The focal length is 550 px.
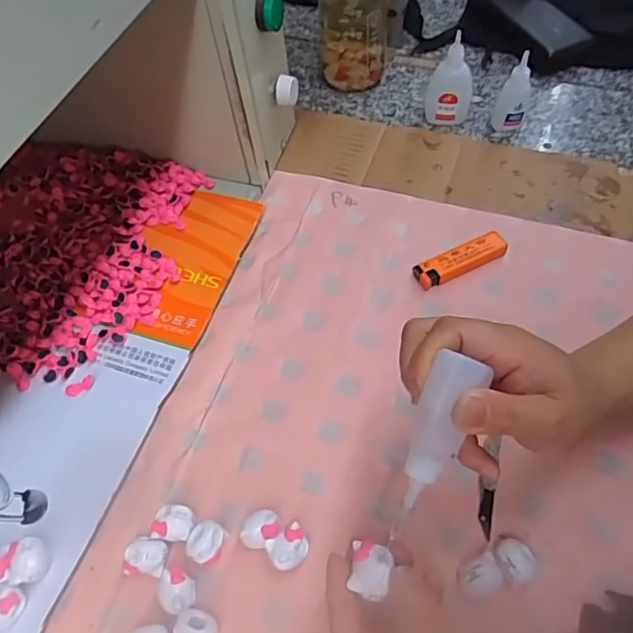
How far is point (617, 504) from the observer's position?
0.35 m

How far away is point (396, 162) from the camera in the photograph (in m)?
0.54

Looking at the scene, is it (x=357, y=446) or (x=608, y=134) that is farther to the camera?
(x=608, y=134)

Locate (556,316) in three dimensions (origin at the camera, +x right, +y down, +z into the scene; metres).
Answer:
(0.196, 0.000, 0.447)

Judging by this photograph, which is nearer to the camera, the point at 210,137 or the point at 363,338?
the point at 363,338

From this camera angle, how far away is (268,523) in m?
0.34

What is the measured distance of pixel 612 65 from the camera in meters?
0.59

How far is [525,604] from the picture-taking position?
31.7cm

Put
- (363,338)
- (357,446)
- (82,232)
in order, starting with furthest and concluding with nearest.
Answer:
(82,232) → (363,338) → (357,446)

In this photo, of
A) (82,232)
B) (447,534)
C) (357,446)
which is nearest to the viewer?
(447,534)

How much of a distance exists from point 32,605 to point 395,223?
15.33 inches

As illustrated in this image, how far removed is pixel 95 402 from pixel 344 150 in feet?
1.10

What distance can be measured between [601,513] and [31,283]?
0.45 meters

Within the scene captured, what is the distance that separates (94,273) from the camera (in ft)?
1.51

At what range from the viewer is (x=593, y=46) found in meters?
0.60

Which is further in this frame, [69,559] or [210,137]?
[210,137]

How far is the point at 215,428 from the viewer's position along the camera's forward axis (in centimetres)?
39.8

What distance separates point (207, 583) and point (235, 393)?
130mm

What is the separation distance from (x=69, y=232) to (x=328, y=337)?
0.25 m

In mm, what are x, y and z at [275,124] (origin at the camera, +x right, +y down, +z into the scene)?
(-40, -185, 528)

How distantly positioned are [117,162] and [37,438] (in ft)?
0.88

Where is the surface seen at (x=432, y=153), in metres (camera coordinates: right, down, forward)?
(0.114, -0.161, 0.541)

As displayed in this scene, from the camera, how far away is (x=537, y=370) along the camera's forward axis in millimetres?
265
